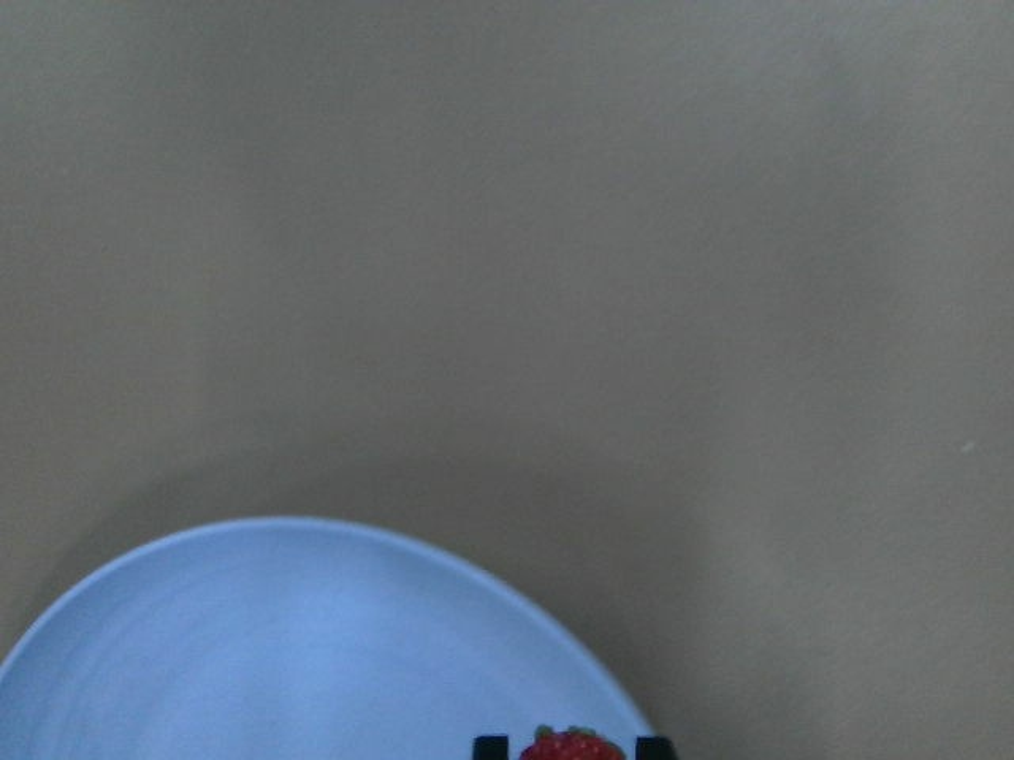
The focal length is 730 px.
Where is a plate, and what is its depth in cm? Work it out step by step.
Location: (303, 632)
Edge pixels: (21, 638), (574, 638)
Span in pixels = 574 - 21 = 553 px
True span ≈ 16.8 cm
Depth = focal length * true span / span in pixels = 730 * 16.8 / 553 = 22.2 cm
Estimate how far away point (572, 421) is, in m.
0.22
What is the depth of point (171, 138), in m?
0.24
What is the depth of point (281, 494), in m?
0.23
